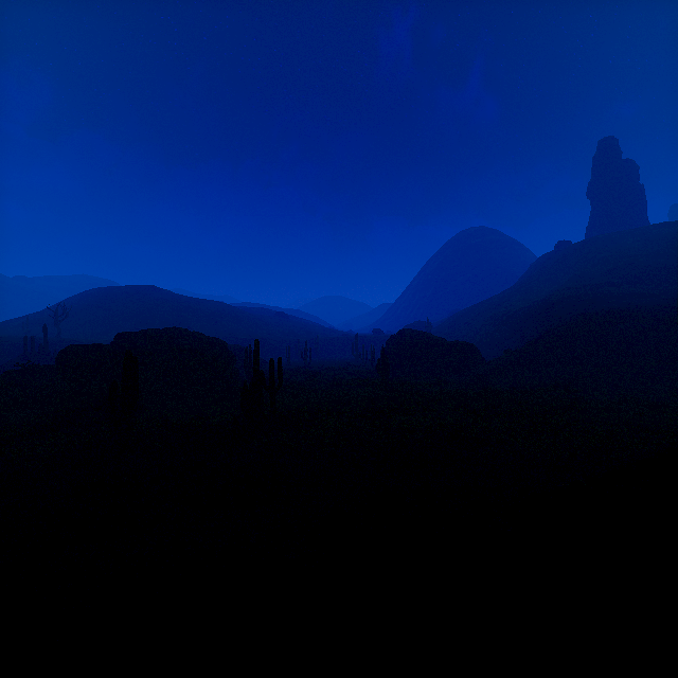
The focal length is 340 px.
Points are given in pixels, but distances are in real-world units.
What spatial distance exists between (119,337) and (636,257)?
7251 centimetres

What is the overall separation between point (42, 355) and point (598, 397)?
53238 mm

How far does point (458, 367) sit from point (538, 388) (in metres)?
10.5

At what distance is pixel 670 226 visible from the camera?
6469 centimetres

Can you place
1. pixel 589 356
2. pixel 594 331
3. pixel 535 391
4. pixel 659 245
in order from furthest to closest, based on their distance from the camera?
pixel 659 245
pixel 594 331
pixel 589 356
pixel 535 391

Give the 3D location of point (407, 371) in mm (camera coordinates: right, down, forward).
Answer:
(7370, 3485, 36562)

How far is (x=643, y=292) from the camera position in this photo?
4441 cm

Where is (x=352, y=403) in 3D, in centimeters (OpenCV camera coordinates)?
(80, 387, 2045)

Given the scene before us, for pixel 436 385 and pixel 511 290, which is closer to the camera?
pixel 436 385

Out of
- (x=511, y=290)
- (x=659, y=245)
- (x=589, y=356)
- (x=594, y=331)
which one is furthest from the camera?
(x=511, y=290)

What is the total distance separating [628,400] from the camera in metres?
19.5

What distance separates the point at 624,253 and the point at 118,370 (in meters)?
74.5

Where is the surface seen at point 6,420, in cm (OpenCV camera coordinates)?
(-1623, 396, 1656)

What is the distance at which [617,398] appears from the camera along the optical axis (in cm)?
2019

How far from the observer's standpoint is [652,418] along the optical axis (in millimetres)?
15281

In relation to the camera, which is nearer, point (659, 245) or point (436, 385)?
point (436, 385)

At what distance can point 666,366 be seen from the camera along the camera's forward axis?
26.1 meters

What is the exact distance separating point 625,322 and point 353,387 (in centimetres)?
2756

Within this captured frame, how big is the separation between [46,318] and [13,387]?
63.7 meters

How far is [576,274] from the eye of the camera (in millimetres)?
59156

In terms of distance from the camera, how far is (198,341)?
28250 mm

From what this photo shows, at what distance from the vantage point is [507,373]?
3056 centimetres

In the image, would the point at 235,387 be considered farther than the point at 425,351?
No
